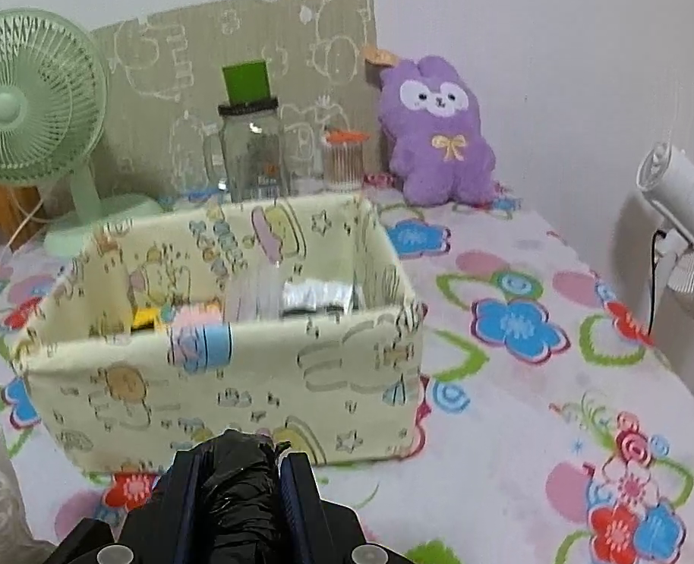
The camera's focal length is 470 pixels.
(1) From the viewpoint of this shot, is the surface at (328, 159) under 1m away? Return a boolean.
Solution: true
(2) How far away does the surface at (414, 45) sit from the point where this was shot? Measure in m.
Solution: around 0.61m
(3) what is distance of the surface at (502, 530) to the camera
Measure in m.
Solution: around 0.20m
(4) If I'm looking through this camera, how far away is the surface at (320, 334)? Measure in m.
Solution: around 0.19m
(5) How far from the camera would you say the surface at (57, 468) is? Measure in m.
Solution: around 0.23m
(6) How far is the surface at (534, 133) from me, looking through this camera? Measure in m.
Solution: around 0.68m
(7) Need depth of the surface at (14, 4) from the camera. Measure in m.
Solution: around 0.48m
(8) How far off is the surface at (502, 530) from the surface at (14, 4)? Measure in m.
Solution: around 0.83m
